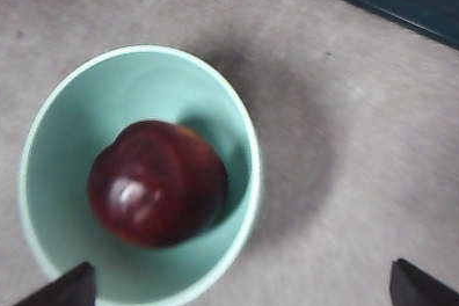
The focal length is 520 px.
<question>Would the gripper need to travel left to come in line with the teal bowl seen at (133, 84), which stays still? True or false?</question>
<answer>true</answer>
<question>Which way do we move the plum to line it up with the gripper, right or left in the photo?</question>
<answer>right</answer>
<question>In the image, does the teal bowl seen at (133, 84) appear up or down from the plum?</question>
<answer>up</answer>
